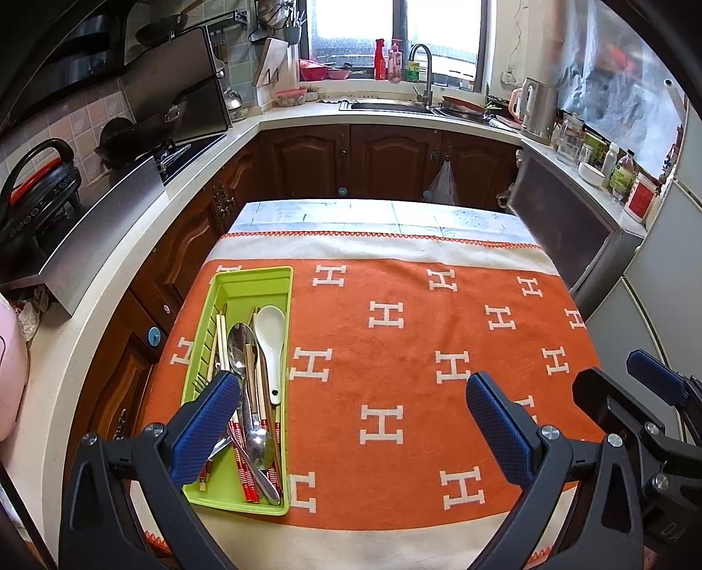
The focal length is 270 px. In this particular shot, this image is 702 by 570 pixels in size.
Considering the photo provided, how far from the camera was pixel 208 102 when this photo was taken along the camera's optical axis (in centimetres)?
67.0

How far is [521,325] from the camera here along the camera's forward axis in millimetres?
347

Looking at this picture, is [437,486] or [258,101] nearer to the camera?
[437,486]

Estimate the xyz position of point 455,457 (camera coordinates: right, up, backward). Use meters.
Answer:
(0.114, -0.173, -0.236)

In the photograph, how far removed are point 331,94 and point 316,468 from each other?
158.9 centimetres

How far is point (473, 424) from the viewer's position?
0.851ft

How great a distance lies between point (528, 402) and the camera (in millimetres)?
268

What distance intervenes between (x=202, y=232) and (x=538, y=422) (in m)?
0.767

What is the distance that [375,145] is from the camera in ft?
3.055

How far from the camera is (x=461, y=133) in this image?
86.3cm

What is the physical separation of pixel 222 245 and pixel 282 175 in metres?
0.694

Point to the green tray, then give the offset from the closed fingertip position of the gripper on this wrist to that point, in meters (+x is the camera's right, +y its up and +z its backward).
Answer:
(256, 281), offset (-0.131, 0.057, -0.239)

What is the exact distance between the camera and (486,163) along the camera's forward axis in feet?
3.109

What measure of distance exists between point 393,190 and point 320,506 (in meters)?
1.117

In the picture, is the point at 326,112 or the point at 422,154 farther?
the point at 422,154

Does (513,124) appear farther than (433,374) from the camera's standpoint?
Yes

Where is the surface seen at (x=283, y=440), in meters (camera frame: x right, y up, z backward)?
(-0.059, -0.129, -0.213)

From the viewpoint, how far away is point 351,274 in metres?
0.413
